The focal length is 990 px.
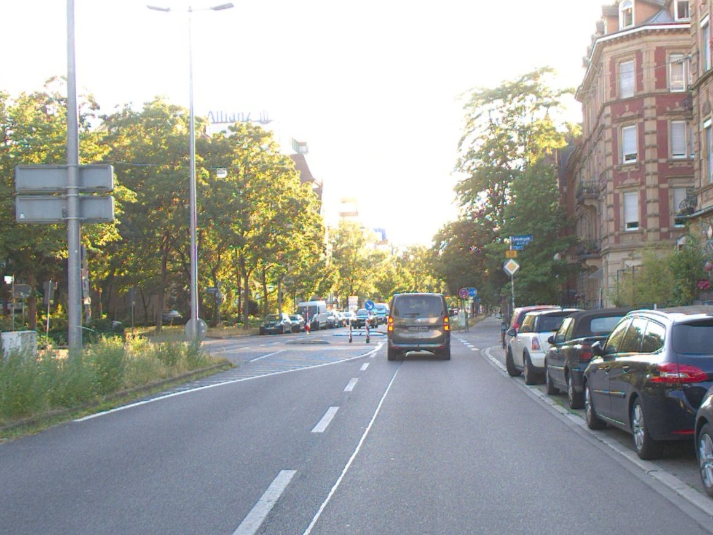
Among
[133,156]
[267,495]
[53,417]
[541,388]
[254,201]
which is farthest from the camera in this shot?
[254,201]

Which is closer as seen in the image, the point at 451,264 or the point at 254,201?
the point at 254,201

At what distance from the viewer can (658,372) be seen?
380 inches

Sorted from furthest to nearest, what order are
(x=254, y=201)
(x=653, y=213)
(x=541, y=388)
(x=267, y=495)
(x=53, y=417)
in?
(x=254, y=201) > (x=653, y=213) > (x=541, y=388) > (x=53, y=417) > (x=267, y=495)

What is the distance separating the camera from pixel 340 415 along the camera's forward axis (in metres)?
14.7

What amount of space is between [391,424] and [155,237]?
55032mm

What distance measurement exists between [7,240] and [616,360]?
127ft

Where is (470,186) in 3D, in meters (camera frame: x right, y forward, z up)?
(8.55, 74.06, 5.75)

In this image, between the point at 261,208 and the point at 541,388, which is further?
the point at 261,208

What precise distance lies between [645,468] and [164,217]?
61.6 metres

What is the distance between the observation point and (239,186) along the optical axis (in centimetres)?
6858

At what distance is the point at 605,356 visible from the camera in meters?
12.0

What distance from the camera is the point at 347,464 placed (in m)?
10.1

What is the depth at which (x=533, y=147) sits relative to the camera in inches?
2918

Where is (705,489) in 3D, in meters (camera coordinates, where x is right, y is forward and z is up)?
(3.03, 8.40, -1.83)

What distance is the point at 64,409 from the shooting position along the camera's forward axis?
14.5m

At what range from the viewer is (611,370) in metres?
11.3

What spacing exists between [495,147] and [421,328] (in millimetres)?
48083

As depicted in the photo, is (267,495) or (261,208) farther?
(261,208)

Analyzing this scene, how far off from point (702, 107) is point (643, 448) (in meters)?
28.2

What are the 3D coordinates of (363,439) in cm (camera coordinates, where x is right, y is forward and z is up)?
(8, 1194, -198)

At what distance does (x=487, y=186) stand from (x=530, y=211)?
9399mm

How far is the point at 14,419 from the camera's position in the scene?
41.9ft
